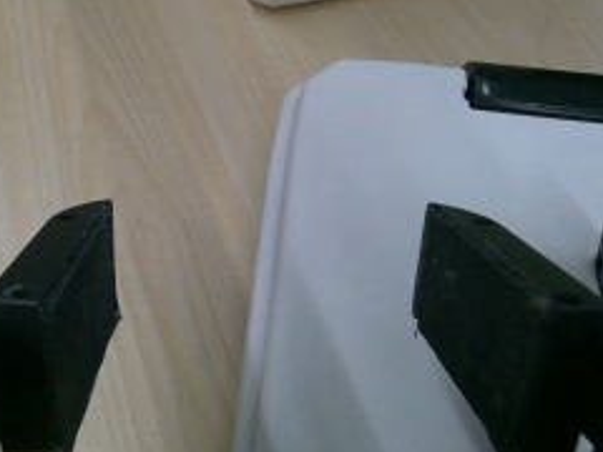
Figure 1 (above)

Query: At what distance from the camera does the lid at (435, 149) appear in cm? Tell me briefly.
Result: 17.0 cm, roughly.
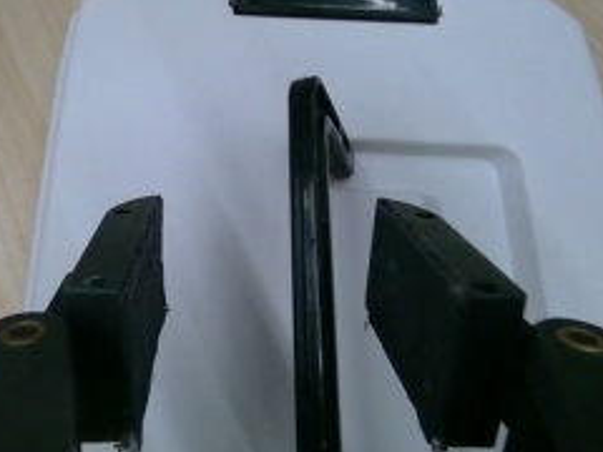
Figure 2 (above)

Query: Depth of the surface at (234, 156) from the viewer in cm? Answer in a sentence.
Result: Its depth is about 16.4 cm.
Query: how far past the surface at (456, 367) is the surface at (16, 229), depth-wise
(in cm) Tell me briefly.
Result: Around 9.4 cm deeper.
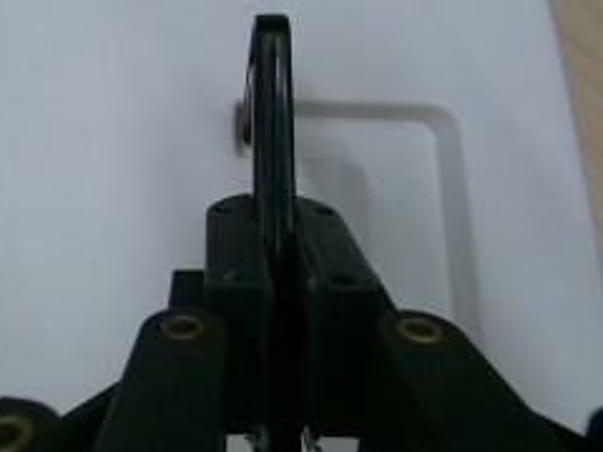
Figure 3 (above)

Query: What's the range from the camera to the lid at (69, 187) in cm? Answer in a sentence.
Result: It's roughly 11.8 cm from the lens.
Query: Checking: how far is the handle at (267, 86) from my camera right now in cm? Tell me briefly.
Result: 10.5 cm from the camera.
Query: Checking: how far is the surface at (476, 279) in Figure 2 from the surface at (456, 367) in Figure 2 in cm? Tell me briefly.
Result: 1.2 cm or so.
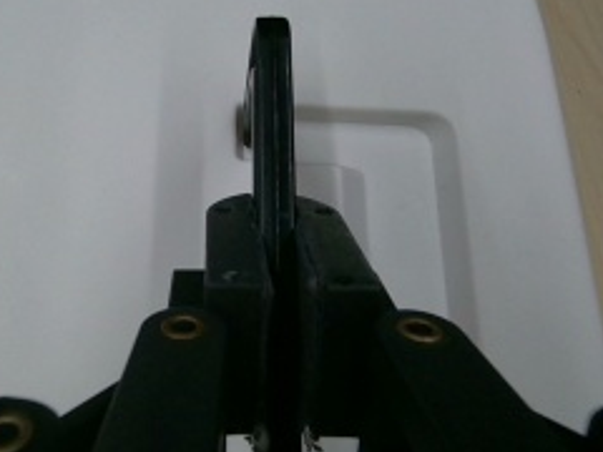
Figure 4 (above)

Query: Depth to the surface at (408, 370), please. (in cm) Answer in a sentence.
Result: It's roughly 6.4 cm from the lens.
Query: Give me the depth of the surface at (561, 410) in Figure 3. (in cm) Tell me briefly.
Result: Somewhere near 11.5 cm.
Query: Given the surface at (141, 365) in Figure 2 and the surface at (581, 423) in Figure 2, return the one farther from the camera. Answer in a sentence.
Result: The surface at (141, 365) in Figure 2 is the more distant one.
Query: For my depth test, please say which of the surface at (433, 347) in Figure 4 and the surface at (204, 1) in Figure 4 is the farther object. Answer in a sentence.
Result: The surface at (204, 1) in Figure 4, it's more distant.
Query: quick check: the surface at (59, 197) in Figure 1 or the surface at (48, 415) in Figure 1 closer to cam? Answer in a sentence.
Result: The surface at (48, 415) in Figure 1 is nearer the lens.
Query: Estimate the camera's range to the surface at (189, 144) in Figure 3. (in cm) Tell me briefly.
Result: Roughly 12.8 cm from the viewpoint.
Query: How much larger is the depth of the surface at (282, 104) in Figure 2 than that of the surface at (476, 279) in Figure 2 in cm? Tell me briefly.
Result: by 9.4 cm
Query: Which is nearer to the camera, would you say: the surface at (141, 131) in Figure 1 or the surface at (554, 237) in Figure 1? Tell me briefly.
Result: The surface at (554, 237) in Figure 1.
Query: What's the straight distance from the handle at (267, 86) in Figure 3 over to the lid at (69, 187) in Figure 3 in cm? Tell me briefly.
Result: About 5.2 cm.
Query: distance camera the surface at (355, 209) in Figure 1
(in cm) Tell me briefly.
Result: Around 15.9 cm.
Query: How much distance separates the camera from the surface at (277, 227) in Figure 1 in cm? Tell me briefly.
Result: Maybe 16.1 cm.
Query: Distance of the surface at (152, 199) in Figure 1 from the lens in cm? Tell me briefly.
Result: Depth: 18.2 cm.
